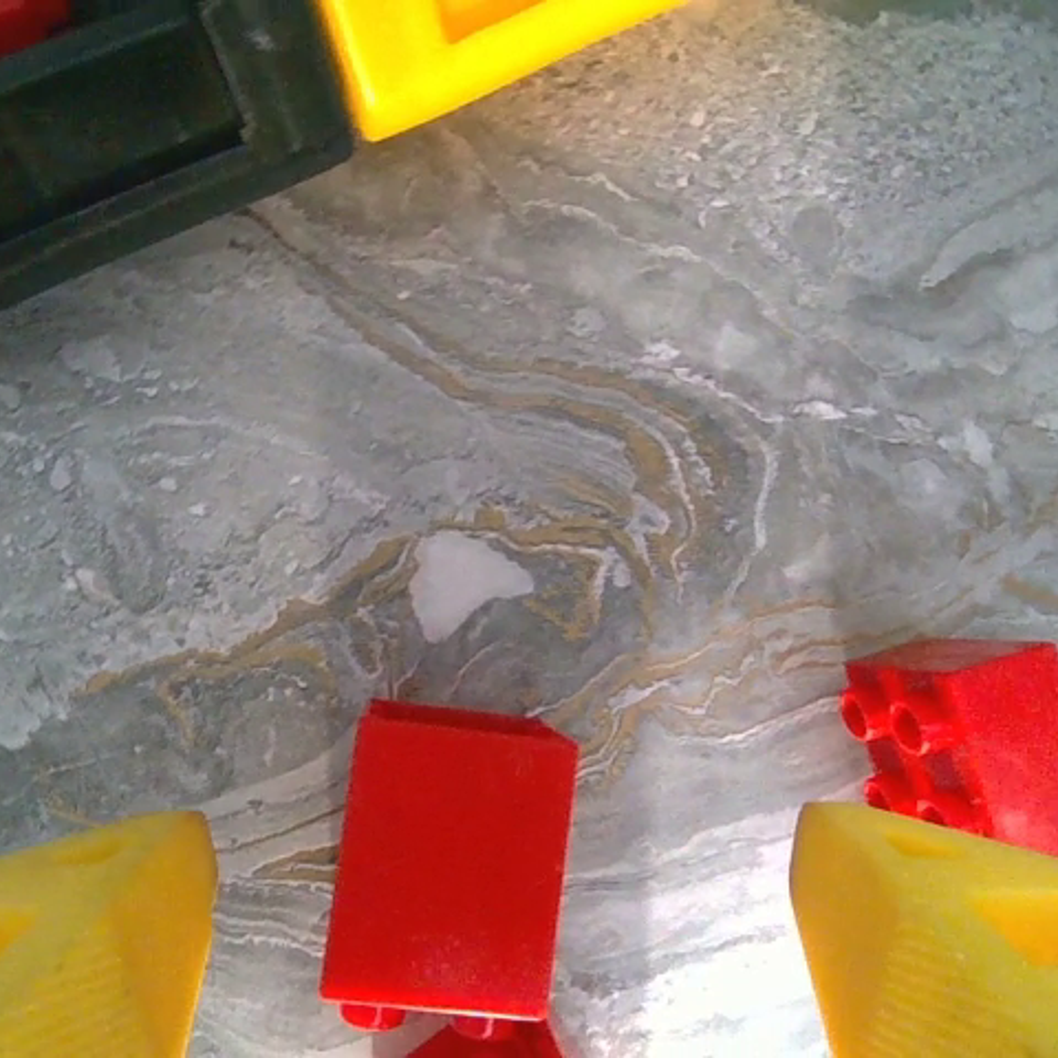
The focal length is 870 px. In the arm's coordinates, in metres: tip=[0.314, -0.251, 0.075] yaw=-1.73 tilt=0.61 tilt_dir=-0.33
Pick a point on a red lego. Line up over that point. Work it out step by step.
Red lego: pixel (444, 847)
Where the gripper would land: (475, 812)
Gap right in the picture ≈ -0.004 m
Gap up in the picture ≈ -0.005 m
Picture right, in the arm's axes = (cos(yaw), sin(yaw)) = (cos(-1.73), sin(-1.73)) = (-0.159, -0.987)
Picture up, in the arm's axes = (-sin(yaw), cos(yaw)) = (0.987, -0.159)
Move = gap right × picture right + gap up × picture up = -0.004 × (-0.159, -0.987) + (-0.005) × (0.987, -0.159) = (-0.004, 0.005) m
Target = tip + move = (0.314, -0.251) + (-0.004, 0.005) = (0.310, -0.246) m
Distance to move = √((-0.004)² + 0.005²) = 0.006 m
Lined up already (within 0.02 m)? 0.006 < 0.02, so yes
